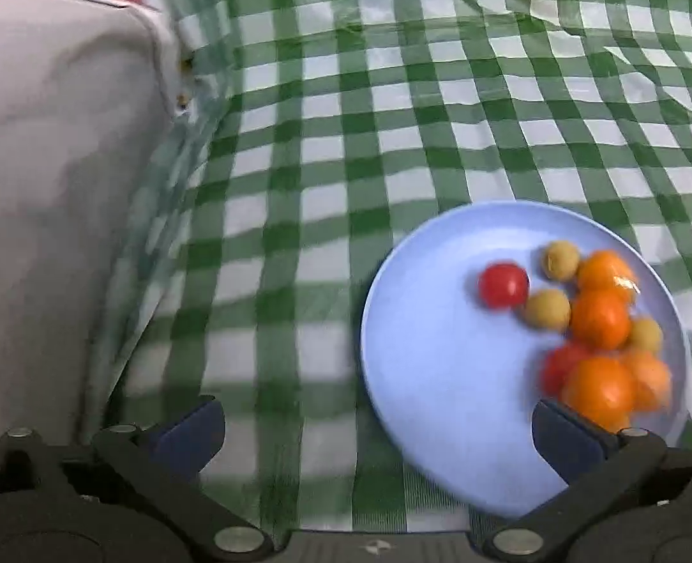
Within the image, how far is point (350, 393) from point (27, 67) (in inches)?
11.62

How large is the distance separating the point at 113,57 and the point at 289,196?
177 mm

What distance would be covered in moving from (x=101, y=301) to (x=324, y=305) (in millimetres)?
145

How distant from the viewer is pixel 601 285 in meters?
0.252

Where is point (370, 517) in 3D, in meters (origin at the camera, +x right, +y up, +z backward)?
(0.011, -0.121, -0.223)

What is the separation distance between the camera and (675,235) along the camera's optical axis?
0.951 ft

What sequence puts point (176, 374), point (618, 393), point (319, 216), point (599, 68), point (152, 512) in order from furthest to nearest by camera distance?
point (599, 68)
point (319, 216)
point (176, 374)
point (618, 393)
point (152, 512)

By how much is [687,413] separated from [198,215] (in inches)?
14.31

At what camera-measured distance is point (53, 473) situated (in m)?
0.071

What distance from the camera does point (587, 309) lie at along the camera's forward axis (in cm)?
24.4

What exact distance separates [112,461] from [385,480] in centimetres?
18.2

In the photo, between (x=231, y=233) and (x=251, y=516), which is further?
(x=231, y=233)

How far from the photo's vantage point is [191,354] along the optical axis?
0.277 meters

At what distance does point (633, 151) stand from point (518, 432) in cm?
26.2

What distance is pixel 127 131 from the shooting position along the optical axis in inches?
12.35

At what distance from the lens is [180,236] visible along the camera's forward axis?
334 mm

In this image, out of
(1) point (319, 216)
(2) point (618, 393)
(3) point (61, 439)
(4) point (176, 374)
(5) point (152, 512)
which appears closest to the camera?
(5) point (152, 512)

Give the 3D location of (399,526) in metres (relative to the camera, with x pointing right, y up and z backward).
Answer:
(0.026, -0.126, -0.220)

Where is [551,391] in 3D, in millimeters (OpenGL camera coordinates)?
(110, -60, -235)

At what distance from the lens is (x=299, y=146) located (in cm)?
37.3

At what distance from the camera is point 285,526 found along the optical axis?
0.721ft

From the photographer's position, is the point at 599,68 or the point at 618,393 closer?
the point at 618,393

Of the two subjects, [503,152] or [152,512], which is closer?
[152,512]
